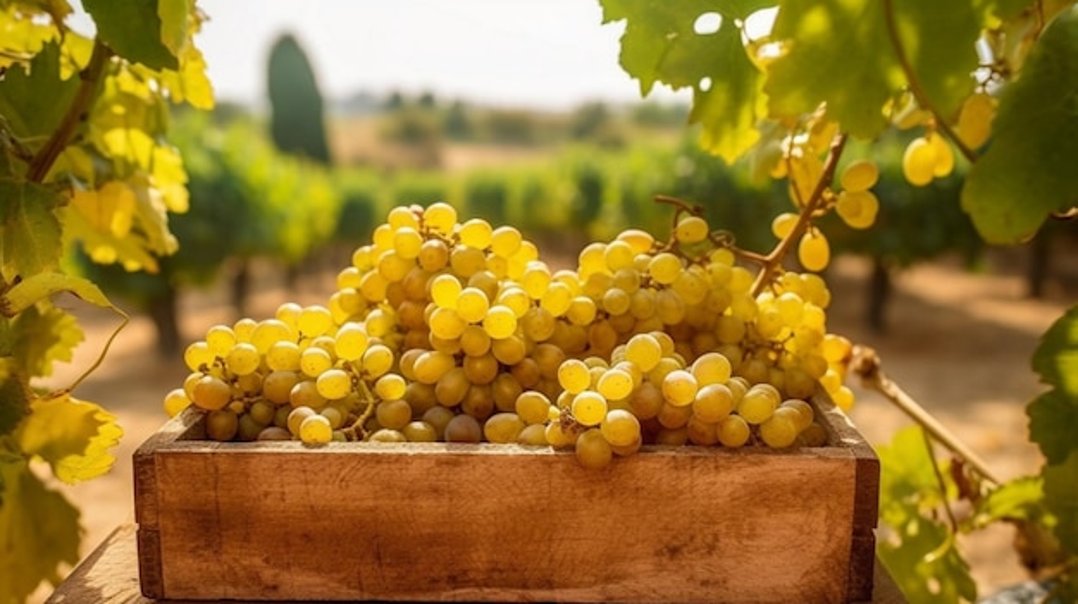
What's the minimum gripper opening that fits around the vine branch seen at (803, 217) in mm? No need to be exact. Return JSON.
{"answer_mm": 7}
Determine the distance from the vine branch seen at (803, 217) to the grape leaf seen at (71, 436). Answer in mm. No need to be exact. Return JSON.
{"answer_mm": 417}
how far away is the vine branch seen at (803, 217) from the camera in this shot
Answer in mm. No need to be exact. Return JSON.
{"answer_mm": 864}
